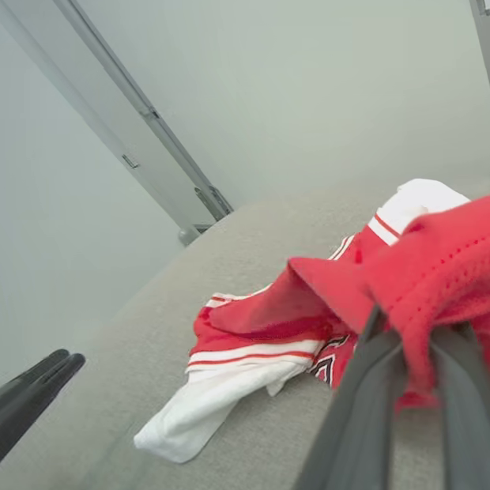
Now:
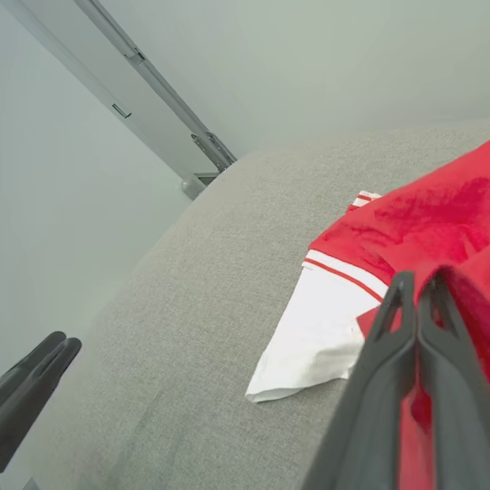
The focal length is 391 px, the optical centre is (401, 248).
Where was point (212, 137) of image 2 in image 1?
[214, 191]
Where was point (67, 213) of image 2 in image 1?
[63, 254]
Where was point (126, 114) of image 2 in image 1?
[134, 164]
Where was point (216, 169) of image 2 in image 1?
[214, 220]
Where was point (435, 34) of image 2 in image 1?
[425, 107]
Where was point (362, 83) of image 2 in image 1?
[357, 147]
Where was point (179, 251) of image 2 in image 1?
[166, 291]
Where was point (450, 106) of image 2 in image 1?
[438, 171]
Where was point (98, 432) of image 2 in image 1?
[61, 465]
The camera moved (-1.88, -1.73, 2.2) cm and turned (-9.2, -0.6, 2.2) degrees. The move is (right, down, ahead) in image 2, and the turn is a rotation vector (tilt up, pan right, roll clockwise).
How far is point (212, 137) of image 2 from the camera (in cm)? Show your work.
Same point in image 1: (214, 191)
Lens distortion: small
Corrected for the turn = (214, 191) rotated by (9.2, 0.6, -2.2) degrees = (209, 133)
Disparity in y = 133 - 137 = -4 px, too small to triangulate
Depth ≈ 119.1 cm
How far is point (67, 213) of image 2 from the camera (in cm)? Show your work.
Same point in image 1: (63, 254)
Lens distortion: too large to triangulate
Depth ≈ 77.4 cm
